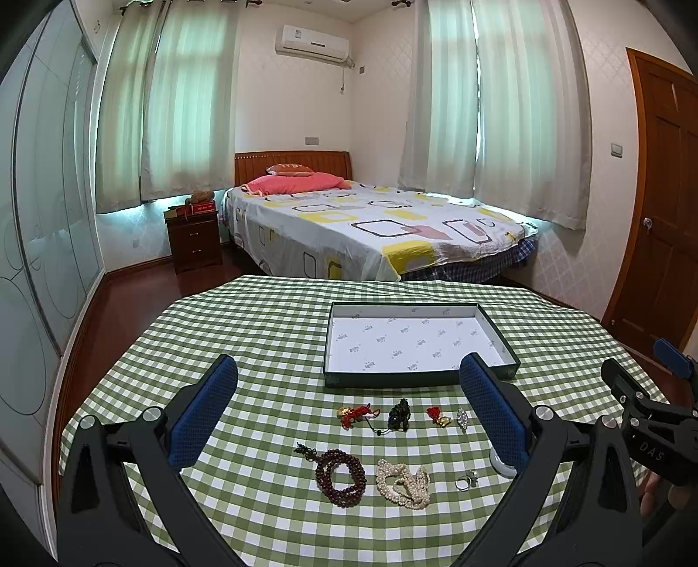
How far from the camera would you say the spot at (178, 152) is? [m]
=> 1.789 m
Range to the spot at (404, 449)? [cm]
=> 28.4 cm
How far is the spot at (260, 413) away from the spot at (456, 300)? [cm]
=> 55.0 cm
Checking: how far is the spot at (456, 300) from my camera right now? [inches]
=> 26.5 in
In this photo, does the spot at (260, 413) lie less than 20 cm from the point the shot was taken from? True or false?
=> false
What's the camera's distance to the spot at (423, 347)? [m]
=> 0.471 m
